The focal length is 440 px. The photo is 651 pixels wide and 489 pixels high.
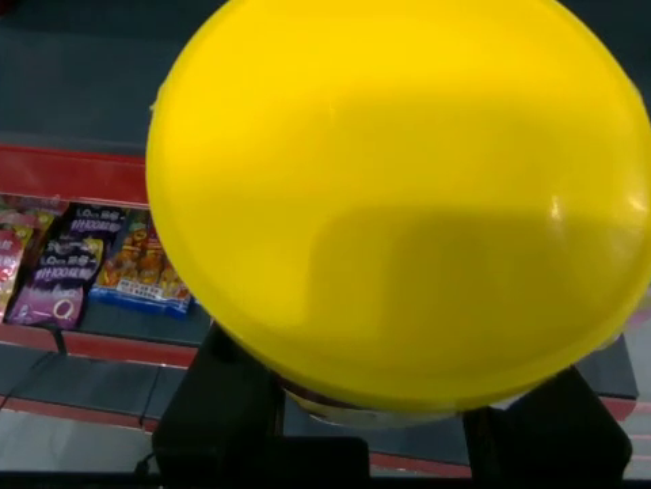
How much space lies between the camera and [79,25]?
0.435 meters

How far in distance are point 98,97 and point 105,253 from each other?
0.449 m

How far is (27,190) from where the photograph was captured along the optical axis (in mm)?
353

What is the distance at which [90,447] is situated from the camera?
1056 millimetres

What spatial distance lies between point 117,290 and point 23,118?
40.0 cm

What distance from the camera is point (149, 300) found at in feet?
2.302

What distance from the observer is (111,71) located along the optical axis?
0.393m

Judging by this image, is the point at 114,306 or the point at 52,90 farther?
the point at 114,306

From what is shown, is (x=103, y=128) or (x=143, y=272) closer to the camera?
(x=103, y=128)

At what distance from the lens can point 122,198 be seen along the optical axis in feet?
1.124

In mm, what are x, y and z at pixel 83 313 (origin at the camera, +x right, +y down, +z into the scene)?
(-381, 108, 715)

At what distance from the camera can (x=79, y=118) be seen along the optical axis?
1.177 feet

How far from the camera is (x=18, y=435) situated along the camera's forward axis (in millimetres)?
1070

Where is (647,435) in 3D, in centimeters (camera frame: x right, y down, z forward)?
(77.2, 45.7, 108.6)

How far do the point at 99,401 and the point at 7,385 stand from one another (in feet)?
0.743

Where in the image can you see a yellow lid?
[404,190]

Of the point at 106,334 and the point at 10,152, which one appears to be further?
the point at 106,334

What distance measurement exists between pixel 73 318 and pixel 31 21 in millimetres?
439
